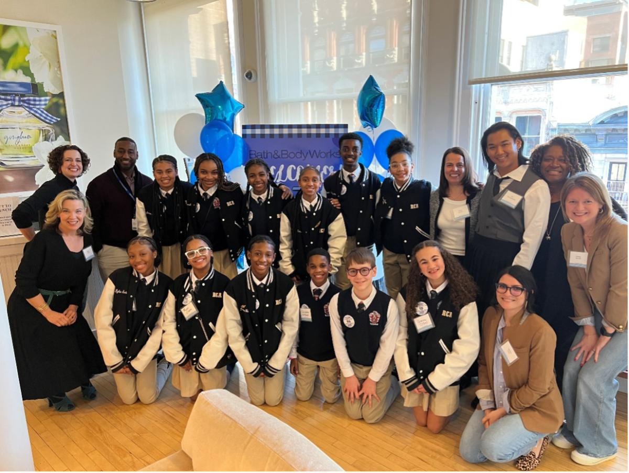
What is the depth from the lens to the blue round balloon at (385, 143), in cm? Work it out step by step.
Opposite edges: (396, 129), (379, 164)
Physical size parallel to the image plane ≈ 29.4 cm
Size in pixels = sqrt((396 - 379)^2 + (164 - 129)^2) = 39 px
Focal length ≈ 450 px
Depth = focal length * physical size / size in pixels = 450 * 29.4 / 39 = 339.2 cm
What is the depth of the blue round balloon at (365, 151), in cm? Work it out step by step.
Opposite edges: (360, 131), (367, 167)
Physical size parallel to the image plane ≈ 28.8 cm
Size in pixels = sqrt((367 - 360)^2 + (167 - 131)^2) = 37 px
Depth = focal length * physical size / size in pixels = 450 * 28.8 / 37 = 350.3 cm
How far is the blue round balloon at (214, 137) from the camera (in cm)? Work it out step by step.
Opposite edges: (222, 121), (222, 160)
Physical size parallel to the image plane ≈ 32.5 cm
Size in pixels = 160 - 121 = 39 px
Depth = focal length * physical size / size in pixels = 450 * 32.5 / 39 = 375.0 cm
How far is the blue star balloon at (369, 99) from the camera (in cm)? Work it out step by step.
Opposite edges: (373, 76), (364, 127)
Physical size parallel to the image plane ≈ 38.9 cm
Size in pixels = sqrt((373 - 364)^2 + (127 - 76)^2) = 52 px
Depth = focal length * physical size / size in pixels = 450 * 38.9 / 52 = 336.6 cm
